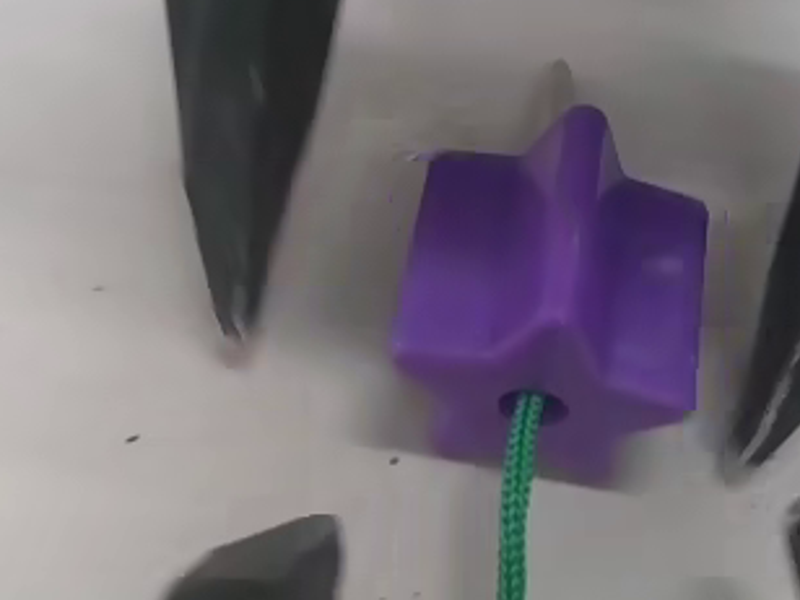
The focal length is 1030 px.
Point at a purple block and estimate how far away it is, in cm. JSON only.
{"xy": [554, 268], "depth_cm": 9.8}
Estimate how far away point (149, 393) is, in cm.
12.0
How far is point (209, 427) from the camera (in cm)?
11.9
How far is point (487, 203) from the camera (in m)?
0.107
